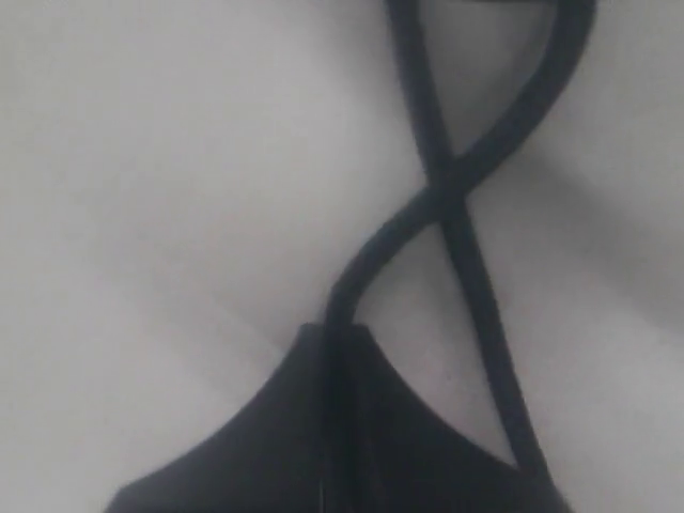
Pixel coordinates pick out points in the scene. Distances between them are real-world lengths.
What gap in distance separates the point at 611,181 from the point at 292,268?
7.5cm

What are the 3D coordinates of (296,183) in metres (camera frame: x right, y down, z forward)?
(-0.011, -0.012, 0.128)

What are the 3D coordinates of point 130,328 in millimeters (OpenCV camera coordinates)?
(-61, 28, 155)

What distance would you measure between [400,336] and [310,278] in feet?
0.086

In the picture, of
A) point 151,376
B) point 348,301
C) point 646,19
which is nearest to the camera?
point 646,19

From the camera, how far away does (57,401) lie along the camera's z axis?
17.0cm

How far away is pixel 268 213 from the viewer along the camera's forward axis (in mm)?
133

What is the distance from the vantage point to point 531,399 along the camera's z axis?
0.124 metres

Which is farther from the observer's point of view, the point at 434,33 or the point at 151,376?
the point at 151,376

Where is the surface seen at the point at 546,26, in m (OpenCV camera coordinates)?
(0.040, -0.040, 0.102)

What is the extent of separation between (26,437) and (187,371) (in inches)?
2.78

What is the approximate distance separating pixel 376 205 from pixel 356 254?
0.043ft

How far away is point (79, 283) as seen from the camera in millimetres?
155

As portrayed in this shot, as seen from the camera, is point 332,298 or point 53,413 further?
point 53,413

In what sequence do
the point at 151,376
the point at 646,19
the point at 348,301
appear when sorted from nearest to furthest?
the point at 646,19, the point at 348,301, the point at 151,376

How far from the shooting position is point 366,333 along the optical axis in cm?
10.9

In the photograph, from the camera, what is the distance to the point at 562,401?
0.400 feet

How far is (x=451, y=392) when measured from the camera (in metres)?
0.128

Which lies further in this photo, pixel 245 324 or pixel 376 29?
pixel 245 324

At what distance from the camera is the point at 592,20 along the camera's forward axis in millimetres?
100

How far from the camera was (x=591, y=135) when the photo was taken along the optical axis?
10.5cm

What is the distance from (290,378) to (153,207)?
7.2cm

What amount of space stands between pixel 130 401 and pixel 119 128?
0.274ft
